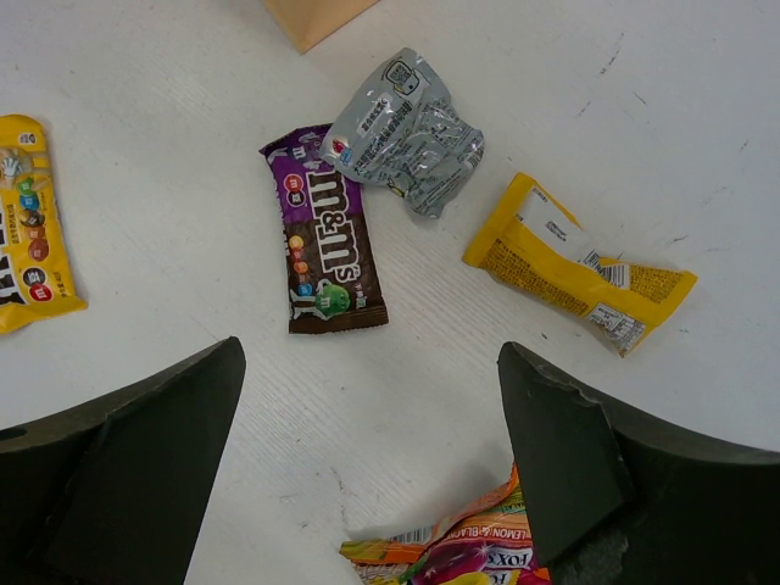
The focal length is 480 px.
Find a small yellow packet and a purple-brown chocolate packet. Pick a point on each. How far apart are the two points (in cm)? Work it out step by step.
Small yellow packet: at (531, 244), depth ≈ 28.8 cm
Purple-brown chocolate packet: at (332, 271), depth ≈ 29.9 cm
Difference in the image plane ≈ 12.3 cm
Depth difference = 29.9 - 28.8 = 1.1 cm
Straight-line distance = sqrt(difference in the image plane^2 + depth difference^2) = sqrt(12.3^2 + 1.1^2) = 12.3 cm
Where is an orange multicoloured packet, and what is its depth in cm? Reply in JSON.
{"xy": [480, 545], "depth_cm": 25.3}
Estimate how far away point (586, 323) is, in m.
0.309
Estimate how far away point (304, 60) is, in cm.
32.0
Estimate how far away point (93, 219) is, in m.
0.315
